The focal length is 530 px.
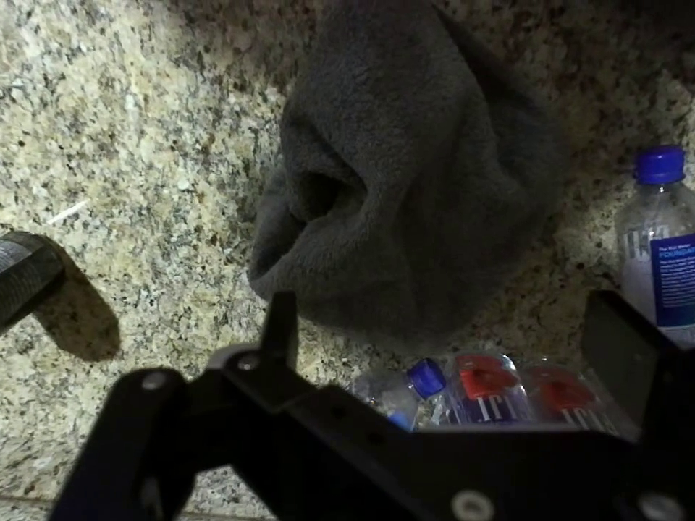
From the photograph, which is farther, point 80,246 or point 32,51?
point 80,246

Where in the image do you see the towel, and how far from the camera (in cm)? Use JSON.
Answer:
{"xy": [414, 166], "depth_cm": 32.6}

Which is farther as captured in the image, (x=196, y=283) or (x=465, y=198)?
(x=196, y=283)

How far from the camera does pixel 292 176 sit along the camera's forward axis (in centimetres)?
36.6

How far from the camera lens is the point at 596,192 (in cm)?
44.0

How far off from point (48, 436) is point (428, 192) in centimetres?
45.8

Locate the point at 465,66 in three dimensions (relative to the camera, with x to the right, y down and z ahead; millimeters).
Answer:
(78, -127, 350)

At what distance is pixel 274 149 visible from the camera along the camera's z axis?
43.1cm

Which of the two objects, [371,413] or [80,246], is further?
[80,246]

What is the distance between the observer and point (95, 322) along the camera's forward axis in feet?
1.61

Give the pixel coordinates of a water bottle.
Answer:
(682, 275)

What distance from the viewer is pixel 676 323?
0.41m

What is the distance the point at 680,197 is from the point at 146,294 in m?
0.45

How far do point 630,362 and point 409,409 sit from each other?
35.9cm

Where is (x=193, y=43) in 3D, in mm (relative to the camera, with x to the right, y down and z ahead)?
(-117, -165, 403)

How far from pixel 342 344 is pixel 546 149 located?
243mm

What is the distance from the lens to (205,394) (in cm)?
11.3

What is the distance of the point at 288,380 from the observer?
0.359 feet

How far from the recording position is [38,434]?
0.54 meters
